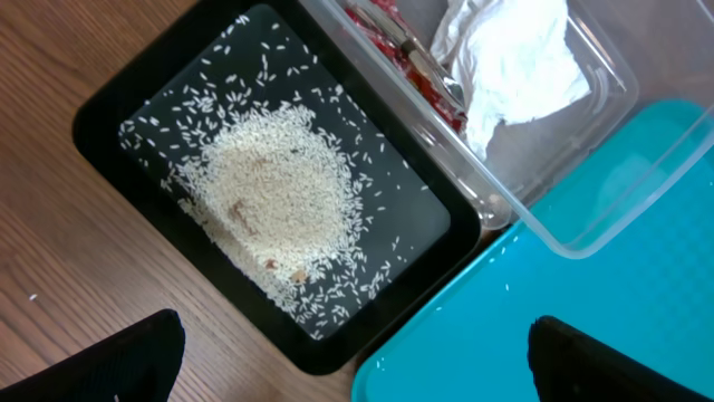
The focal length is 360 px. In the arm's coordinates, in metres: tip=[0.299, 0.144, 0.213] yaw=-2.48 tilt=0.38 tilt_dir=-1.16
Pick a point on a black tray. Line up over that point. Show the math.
Black tray: at (318, 356)
Going straight down, the gripper lands at: (331, 219)
Offset right in the picture ≈ -0.011 m
Offset up in the picture ≈ -0.117 m
Picture right, in the arm's axes = (cos(yaw), sin(yaw)) = (cos(-2.48), sin(-2.48)) = (-0.789, -0.614)
Picture up, in the arm's axes = (-sin(yaw), cos(yaw)) = (0.614, -0.789)
Move = offset right × picture right + offset up × picture up = -0.011 × (-0.789, -0.614) + (-0.117) × (0.614, -0.789) = (-0.063, 0.099) m
Goal = tip + move = (0.299, 0.144) + (-0.063, 0.099) = (0.236, 0.243) m
Distance to move = √((-0.063)² + 0.099²) = 0.117 m
Already lined up (within 0.02 m)? 0.117 ≥ 0.02, so no
